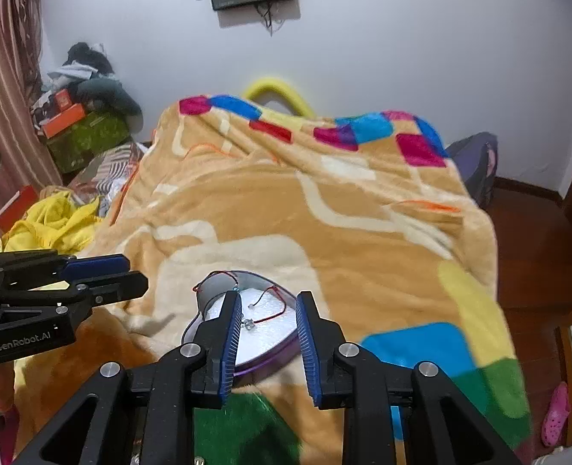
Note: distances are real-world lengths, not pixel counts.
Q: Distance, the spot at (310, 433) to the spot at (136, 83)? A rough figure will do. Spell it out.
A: one hundred eighty-two centimetres
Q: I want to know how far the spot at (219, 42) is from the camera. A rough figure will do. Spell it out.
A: one hundred seven centimetres
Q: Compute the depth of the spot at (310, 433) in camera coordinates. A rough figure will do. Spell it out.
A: fourteen centimetres
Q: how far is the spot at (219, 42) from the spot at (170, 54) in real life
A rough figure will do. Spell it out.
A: thirty-one centimetres
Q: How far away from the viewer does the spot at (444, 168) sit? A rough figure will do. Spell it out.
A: forty-nine centimetres
